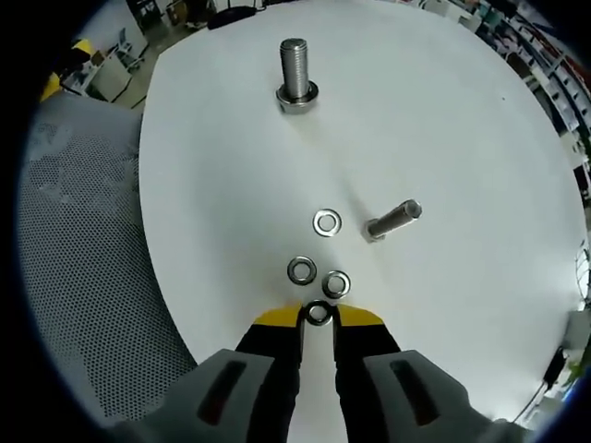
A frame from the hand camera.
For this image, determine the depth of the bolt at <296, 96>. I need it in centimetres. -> 13.8 cm
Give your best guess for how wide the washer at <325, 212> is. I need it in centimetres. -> 2.0 cm
